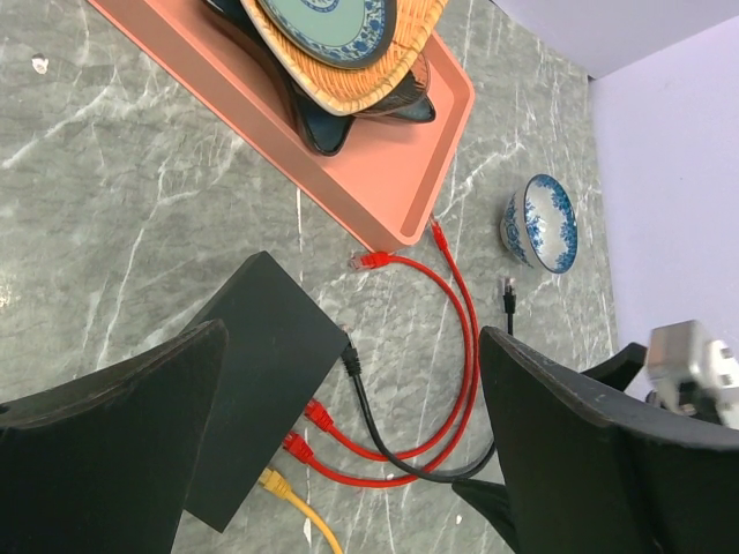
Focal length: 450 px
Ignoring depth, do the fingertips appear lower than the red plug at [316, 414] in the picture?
No.
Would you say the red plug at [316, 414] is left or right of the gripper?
Easy: left.
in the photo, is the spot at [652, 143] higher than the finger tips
Yes.
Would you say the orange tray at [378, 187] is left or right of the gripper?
Easy: right.
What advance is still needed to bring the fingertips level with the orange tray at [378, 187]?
24.7 centimeters from the fingertips.
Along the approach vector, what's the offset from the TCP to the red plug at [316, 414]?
About 5.8 centimeters.
